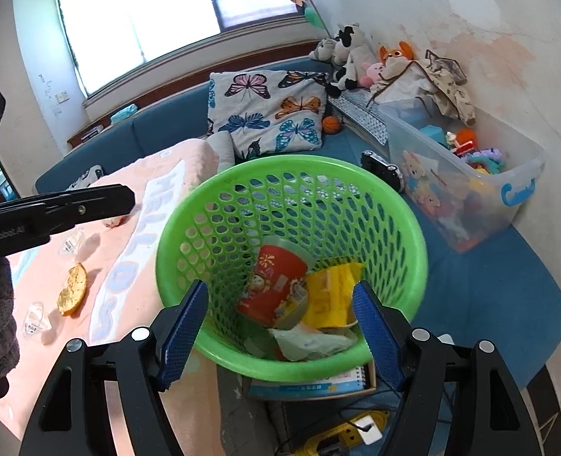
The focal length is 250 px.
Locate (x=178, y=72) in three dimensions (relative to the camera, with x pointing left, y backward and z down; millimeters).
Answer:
(795, -1544, -1204)

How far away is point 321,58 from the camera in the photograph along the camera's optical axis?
1.06 metres

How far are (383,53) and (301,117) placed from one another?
1.575 ft

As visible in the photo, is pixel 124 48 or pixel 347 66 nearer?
pixel 347 66

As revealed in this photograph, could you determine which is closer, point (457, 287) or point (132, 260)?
point (132, 260)

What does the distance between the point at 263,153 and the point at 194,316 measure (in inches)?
40.58

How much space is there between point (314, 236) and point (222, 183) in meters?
0.17

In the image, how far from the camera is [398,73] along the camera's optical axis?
2.289 ft

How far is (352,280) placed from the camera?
1.025 feet

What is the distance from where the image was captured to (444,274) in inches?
18.25

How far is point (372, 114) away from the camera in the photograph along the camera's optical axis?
822mm

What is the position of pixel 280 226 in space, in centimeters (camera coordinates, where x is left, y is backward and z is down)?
(0.0, -39.3, -0.2)

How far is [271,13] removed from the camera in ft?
4.67

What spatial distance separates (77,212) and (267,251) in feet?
0.87

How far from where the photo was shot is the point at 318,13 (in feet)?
3.46

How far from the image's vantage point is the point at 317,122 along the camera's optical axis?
1.07 meters

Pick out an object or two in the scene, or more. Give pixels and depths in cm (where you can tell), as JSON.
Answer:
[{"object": "butterfly pillow", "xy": [270, 112], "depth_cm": 106.4}, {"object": "red paper cup", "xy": [278, 278], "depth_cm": 32.9}, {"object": "yellow wrapper", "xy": [331, 298], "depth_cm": 30.6}, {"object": "orange peel", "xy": [72, 290], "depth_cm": 25.8}, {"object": "pink blanket", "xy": [28, 377]}, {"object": "booklet", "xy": [310, 385], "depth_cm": 34.0}]

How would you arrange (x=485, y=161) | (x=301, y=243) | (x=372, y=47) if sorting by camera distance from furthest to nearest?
(x=372, y=47), (x=485, y=161), (x=301, y=243)
